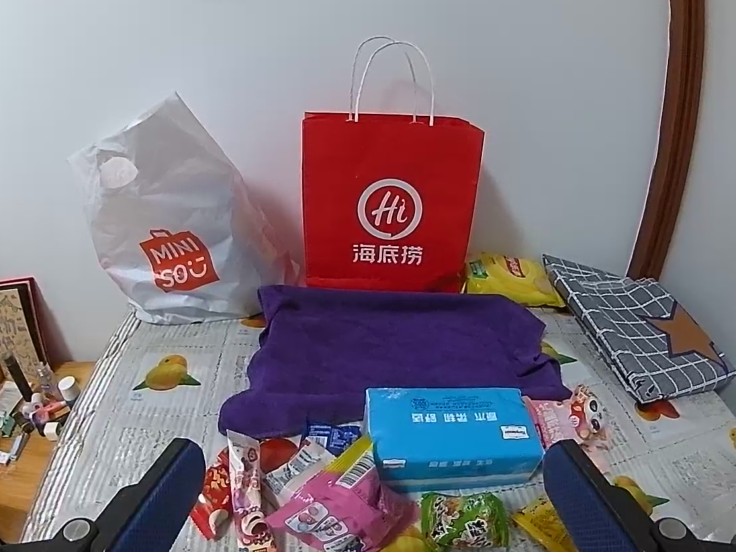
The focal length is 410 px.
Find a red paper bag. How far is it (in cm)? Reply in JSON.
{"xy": [393, 201], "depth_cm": 50.6}
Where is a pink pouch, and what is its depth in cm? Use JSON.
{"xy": [333, 506], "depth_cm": 26.7}
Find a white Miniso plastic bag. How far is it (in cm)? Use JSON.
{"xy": [168, 237], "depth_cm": 45.1}
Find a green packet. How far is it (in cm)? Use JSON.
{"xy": [466, 522], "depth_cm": 28.0}
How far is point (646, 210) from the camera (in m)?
0.68
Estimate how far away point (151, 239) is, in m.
0.45
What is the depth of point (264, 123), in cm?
54.1
